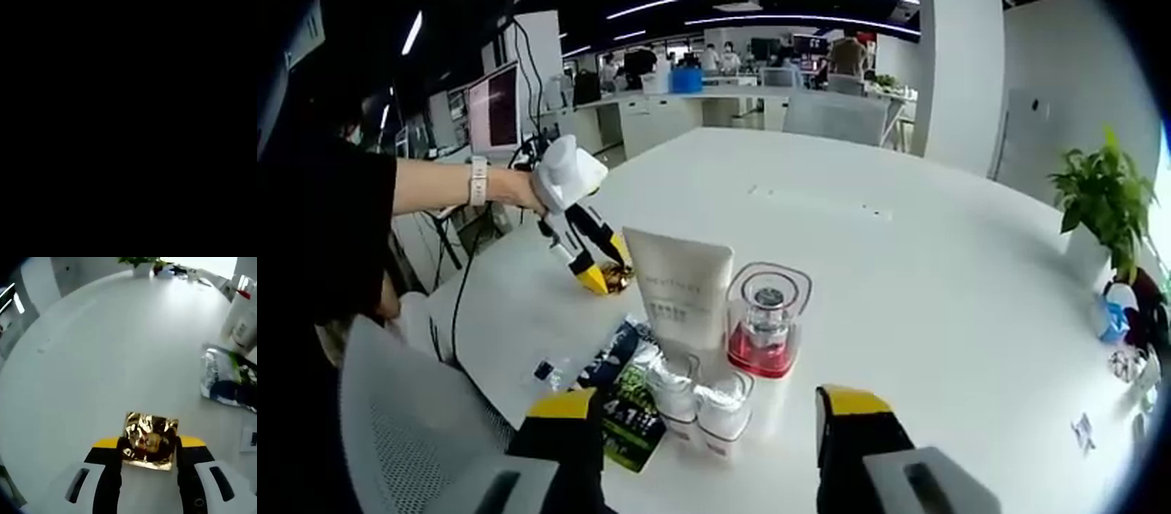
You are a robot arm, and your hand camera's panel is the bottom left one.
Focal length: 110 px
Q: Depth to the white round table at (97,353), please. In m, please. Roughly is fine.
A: 0.19
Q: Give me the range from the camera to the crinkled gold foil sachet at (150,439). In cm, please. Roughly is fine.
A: 11
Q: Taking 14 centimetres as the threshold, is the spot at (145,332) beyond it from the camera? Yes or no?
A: Yes
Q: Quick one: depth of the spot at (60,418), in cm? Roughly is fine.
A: 15
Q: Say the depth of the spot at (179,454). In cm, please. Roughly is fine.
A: 7
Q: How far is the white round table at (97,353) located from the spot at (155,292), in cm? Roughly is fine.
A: 36
